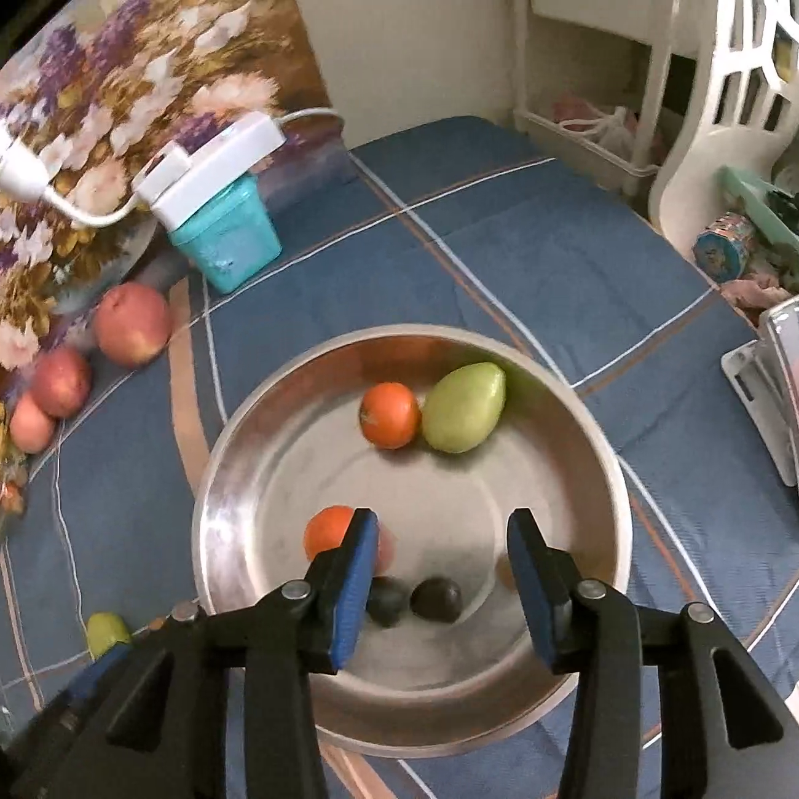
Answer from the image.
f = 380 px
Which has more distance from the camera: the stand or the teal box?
the teal box
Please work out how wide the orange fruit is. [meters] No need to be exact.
approx. 0.03 m
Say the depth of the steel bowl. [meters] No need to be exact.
approx. 0.20 m
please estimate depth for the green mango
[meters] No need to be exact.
approx. 0.19 m
